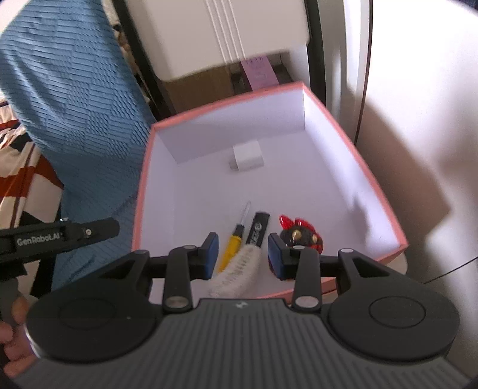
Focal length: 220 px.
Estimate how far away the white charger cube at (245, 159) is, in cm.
43.2
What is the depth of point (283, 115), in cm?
41.6
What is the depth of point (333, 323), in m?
0.046
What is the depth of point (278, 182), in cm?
40.2
